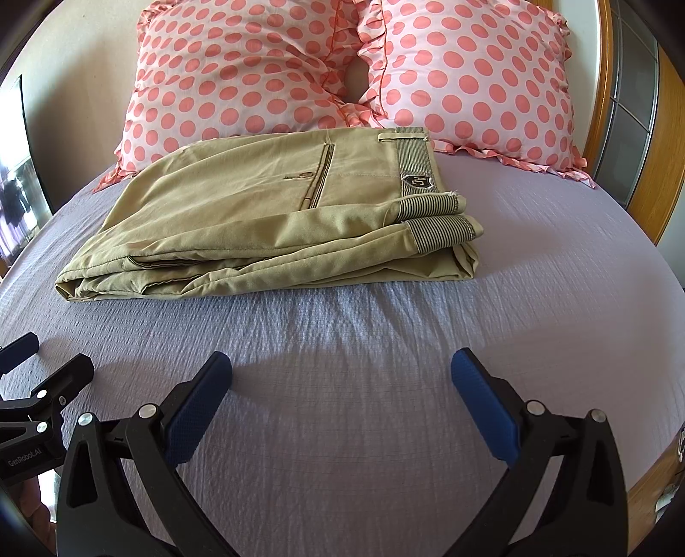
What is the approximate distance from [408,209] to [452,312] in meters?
0.059

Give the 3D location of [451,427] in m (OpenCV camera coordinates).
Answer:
(0.046, 0.063, 0.092)

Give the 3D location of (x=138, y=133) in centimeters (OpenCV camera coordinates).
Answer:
(-34.4, -24.3, 29.3)

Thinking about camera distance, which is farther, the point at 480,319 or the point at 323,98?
the point at 323,98

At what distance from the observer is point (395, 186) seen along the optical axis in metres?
0.182

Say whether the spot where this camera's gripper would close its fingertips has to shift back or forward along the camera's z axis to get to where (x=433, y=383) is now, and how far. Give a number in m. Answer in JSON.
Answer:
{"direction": "back", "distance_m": 0.022}

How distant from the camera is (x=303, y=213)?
0.433ft

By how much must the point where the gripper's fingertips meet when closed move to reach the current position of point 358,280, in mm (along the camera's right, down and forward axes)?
(8, -35, 11)

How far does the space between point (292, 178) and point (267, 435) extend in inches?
7.10

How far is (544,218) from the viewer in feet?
0.682

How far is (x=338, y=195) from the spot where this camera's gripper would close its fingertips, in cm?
10.0

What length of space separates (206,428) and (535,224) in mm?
284

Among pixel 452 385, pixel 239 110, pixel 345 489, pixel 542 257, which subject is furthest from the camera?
pixel 239 110

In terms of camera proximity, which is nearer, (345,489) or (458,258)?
(345,489)

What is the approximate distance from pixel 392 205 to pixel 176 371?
137mm

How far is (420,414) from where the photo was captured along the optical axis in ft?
0.318

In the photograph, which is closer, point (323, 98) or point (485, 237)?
point (485, 237)

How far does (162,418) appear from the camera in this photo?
0.193ft

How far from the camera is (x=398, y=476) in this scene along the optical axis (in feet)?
0.261

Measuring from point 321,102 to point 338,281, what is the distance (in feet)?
1.103

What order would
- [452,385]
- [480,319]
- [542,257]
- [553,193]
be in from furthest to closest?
1. [553,193]
2. [542,257]
3. [480,319]
4. [452,385]

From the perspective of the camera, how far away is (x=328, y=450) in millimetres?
88

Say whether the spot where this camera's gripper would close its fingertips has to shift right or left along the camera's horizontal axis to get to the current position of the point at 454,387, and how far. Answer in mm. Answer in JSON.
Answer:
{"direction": "right", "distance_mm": 50}

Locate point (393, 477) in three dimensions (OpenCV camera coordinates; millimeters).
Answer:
(20, 77, 79)

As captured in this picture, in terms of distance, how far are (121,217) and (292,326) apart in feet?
0.729

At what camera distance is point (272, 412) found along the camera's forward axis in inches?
3.87

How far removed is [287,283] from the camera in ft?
0.411
